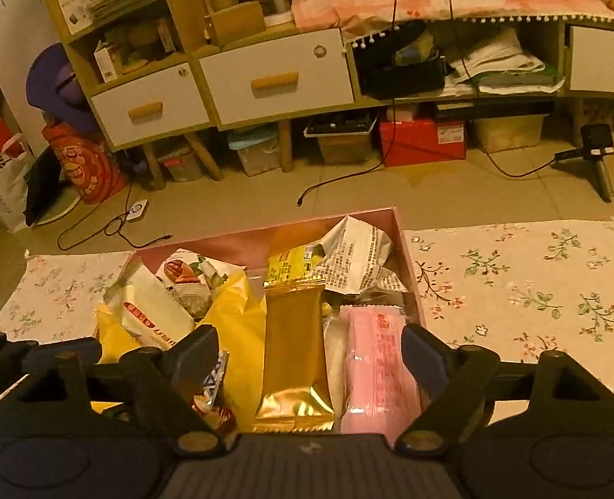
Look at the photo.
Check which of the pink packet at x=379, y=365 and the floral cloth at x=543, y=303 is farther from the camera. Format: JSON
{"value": "floral cloth"}

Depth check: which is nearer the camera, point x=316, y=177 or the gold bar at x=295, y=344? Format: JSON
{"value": "gold bar at x=295, y=344"}

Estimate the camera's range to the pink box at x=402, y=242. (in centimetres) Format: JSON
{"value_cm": 27.6}

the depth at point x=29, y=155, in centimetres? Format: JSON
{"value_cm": 129.4}

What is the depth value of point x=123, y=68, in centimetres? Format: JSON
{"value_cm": 93.5}

